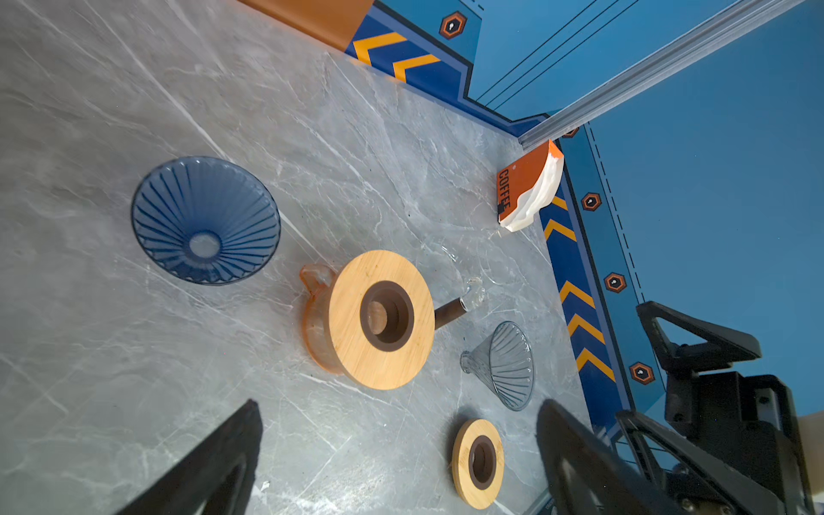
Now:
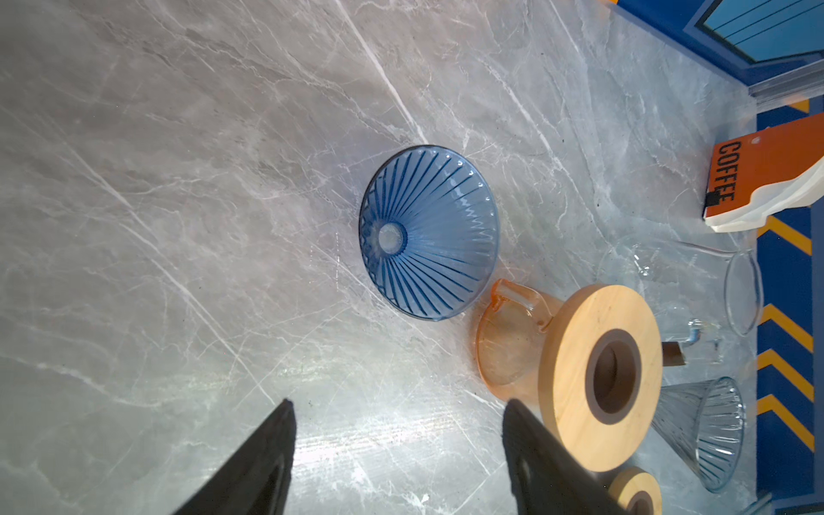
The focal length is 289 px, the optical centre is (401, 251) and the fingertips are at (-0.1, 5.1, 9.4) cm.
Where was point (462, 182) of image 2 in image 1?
[239, 186]
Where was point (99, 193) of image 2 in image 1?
out of view
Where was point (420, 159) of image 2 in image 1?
[186, 170]
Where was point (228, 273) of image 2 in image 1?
[7, 286]
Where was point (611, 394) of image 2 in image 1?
[394, 333]
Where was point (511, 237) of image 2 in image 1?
[333, 242]
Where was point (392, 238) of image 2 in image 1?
[209, 246]
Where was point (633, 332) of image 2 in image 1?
[401, 283]
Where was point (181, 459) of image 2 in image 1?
out of view
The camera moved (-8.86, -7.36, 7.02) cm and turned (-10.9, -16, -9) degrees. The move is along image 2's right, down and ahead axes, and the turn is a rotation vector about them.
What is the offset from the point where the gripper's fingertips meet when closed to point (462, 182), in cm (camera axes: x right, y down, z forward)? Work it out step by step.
Same point in image 1: (239, 186)
Lens distortion: small
With the camera's turn undone = (239, 186) rotated by (10.9, 16, 9) degrees = (341, 117)
Parallax in x = 341 - 462 = -121 px
Pixels from centre = 341 - 401 = -60 px
Depth = (focal length * move right - pixels from centre * move ahead) / parallax = (289 * (-8.86) - (-60) * 7.02) / (-121) = (-2560.54 - (-421.2)) / (-121) = -2139.34 / (-121) = 17.7 cm
Right of the camera: about 3.8 cm
Down from the camera: about -4.0 cm
From the fingertips = (right, down, depth) - fingertips = (3.8, -4.0, 17.7) - (-0.1, 5.1, 9.4) = (3.9, -9.1, 8.3) cm
Between the fingers? no
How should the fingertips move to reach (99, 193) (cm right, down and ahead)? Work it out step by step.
Same point in image 1: out of view, so can't triangulate
Depth by eye: about 16.9 cm
Right of the camera: about -17.7 cm
Down from the camera: about -3.2 cm
From the fingertips = (right, down, depth) - fingertips = (-17.7, -3.2, 16.9) - (-0.1, 5.1, 9.4) = (-17.6, -8.3, 7.5) cm
Between the fingers? no
